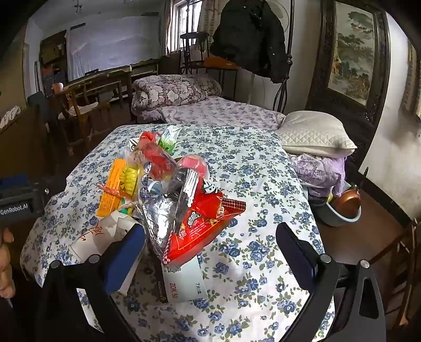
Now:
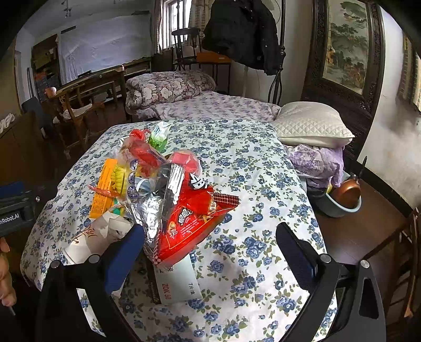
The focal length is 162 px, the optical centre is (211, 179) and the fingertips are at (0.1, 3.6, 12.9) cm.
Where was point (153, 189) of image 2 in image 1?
[164, 191]
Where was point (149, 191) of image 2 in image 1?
[159, 193]
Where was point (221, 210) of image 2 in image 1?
[228, 215]
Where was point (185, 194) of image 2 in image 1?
[196, 197]
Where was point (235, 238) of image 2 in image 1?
[240, 242]
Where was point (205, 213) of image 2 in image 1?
[213, 217]
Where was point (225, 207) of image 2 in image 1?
[232, 212]
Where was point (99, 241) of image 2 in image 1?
[106, 239]
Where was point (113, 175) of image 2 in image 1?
[122, 175]
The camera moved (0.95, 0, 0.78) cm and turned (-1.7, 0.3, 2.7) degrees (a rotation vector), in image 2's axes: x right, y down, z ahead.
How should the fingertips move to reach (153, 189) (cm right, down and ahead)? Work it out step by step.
In image 1: (164, 191)
Lens distortion: too large to triangulate
Depth by eye ~ 14.3 cm
Right of the camera ~ -5.4 cm
Down from the camera ~ 0.9 cm
From the fingertips = (right, down, depth) - fingertips = (-5.4, 0.9, 14.3) - (0.1, 3.6, 12.9) = (-5.5, -2.7, 1.4) cm
Between the fingers? no
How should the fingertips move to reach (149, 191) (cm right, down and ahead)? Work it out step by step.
In image 1: (159, 193)
Lens distortion: too large to triangulate
Depth by eye ~ 14.2 cm
Right of the camera ~ -5.7 cm
Down from the camera ~ 1.1 cm
From the fingertips = (right, down, depth) - fingertips = (-5.7, 1.1, 14.2) - (0.1, 3.6, 12.9) = (-5.8, -2.5, 1.3) cm
Between the fingers? no
